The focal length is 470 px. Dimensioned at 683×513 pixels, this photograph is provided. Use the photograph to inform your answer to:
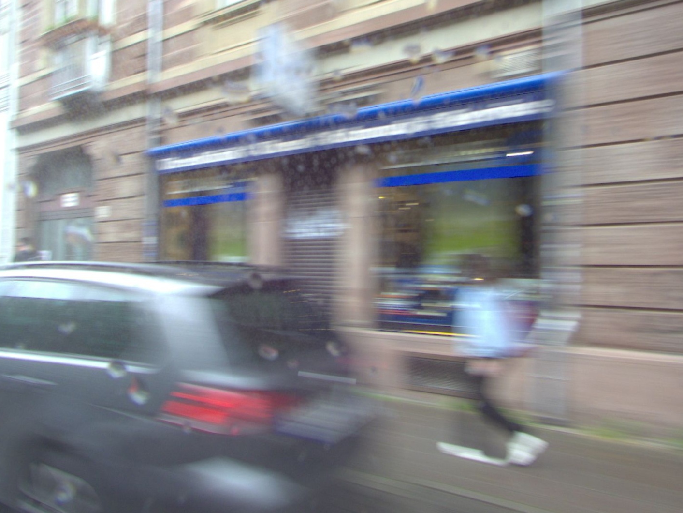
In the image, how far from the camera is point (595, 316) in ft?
14.5

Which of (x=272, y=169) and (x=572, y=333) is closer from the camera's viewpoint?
(x=572, y=333)

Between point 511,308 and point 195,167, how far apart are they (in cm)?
493

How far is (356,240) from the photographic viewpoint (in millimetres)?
5727

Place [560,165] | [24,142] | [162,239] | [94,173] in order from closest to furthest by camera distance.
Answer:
[560,165], [162,239], [94,173], [24,142]

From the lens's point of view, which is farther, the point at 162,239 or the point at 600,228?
the point at 162,239

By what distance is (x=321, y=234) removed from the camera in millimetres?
6203

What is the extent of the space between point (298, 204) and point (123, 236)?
3.20m

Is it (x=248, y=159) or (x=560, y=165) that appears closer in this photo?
(x=560, y=165)

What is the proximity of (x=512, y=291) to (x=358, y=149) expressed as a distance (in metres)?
2.81

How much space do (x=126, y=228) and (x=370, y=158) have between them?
14.1ft

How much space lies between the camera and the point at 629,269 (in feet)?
14.2

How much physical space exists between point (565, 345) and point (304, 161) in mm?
3731

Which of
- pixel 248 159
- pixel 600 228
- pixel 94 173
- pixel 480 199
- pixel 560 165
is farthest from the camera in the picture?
pixel 94 173

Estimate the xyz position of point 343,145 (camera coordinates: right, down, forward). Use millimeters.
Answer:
(16, -1266, 5684)

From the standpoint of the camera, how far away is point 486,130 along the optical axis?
5148 millimetres

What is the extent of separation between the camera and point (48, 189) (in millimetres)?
9512

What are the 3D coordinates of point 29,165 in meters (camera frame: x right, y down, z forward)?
(-6.28, -1.76, 9.08)

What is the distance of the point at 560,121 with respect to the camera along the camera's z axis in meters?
4.79

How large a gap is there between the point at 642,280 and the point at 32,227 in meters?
10.1

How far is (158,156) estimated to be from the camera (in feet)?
23.7

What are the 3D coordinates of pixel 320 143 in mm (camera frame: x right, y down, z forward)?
(-262, -1318, 5787)

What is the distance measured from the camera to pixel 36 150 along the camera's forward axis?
8.94 m
